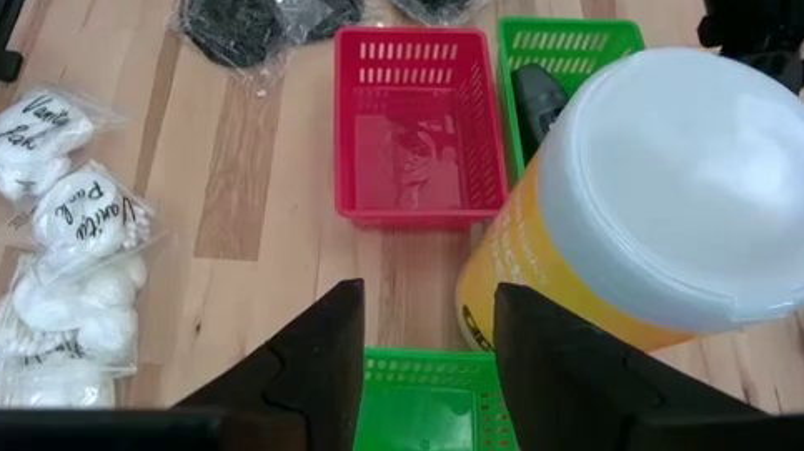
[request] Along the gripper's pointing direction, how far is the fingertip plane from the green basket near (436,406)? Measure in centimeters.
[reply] 18.7
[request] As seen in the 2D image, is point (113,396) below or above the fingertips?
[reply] below
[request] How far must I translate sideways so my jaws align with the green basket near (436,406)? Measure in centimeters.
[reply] right by 2.7
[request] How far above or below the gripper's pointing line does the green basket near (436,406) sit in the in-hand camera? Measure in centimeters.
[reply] down by 19.0
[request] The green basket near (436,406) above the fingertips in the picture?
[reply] no
